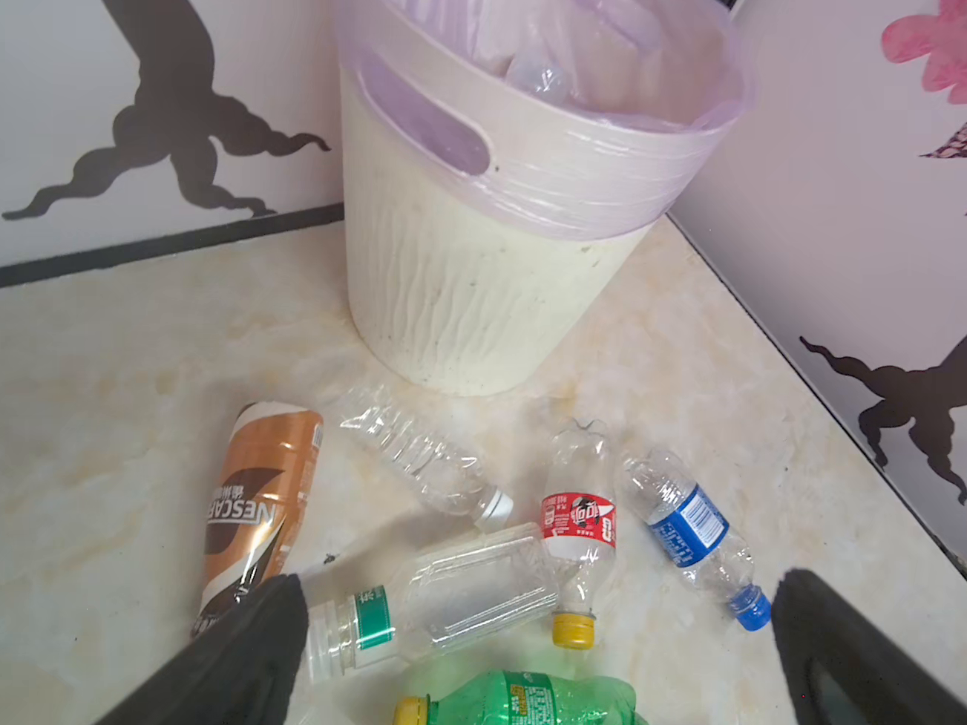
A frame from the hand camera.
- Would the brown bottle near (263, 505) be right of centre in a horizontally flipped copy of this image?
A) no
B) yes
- B
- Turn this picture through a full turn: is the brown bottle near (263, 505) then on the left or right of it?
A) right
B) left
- B
